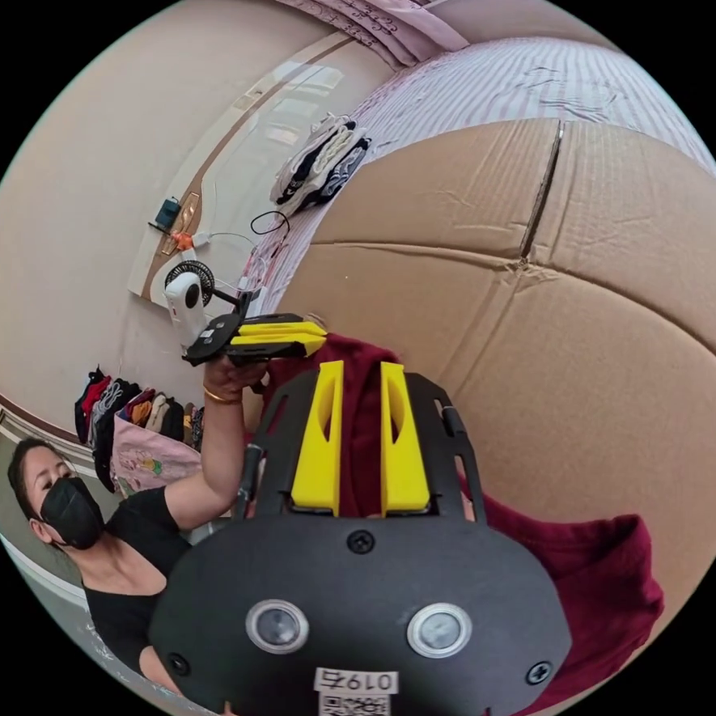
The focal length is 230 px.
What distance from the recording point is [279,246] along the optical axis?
2.668 feet

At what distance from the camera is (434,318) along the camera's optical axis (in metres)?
0.213

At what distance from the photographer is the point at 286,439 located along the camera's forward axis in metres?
0.074

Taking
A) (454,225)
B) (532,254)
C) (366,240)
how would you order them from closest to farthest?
1. (532,254)
2. (454,225)
3. (366,240)

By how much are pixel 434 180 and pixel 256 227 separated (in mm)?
1006

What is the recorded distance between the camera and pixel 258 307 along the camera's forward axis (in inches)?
28.86

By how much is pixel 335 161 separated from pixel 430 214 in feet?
1.756

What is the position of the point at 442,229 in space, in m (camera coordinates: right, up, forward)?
(0.100, 0.154, 0.239)

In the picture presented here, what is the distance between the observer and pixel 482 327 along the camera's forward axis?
17.4 centimetres

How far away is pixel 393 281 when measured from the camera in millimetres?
275

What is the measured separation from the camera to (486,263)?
0.608 ft

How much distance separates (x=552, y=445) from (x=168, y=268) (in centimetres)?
141.0

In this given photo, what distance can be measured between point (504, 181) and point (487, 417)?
26.0cm

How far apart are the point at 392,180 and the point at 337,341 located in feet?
1.112

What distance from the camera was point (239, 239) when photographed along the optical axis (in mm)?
954

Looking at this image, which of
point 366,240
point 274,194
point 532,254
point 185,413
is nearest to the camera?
point 532,254

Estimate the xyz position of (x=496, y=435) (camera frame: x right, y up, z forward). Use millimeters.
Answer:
(100, -55, 141)

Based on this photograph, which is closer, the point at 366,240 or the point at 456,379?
the point at 456,379

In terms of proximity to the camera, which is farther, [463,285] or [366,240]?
[366,240]

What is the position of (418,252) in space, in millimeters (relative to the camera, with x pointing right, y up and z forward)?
(74, 129, 257)

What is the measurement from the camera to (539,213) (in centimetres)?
15.1

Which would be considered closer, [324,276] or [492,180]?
[492,180]

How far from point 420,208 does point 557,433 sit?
12.29 inches
